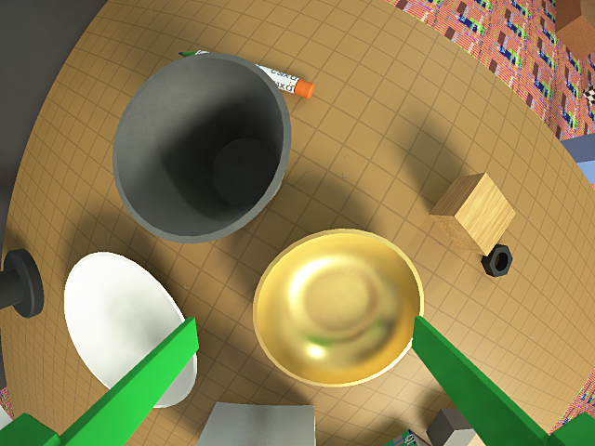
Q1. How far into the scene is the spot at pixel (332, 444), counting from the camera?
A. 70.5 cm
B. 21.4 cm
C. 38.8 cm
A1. B

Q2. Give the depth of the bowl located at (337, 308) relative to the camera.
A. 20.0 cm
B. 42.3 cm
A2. A

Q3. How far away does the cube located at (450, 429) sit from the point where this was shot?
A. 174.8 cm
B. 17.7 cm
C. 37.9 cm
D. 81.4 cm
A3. B

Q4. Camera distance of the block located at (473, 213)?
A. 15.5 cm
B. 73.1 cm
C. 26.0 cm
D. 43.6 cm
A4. A

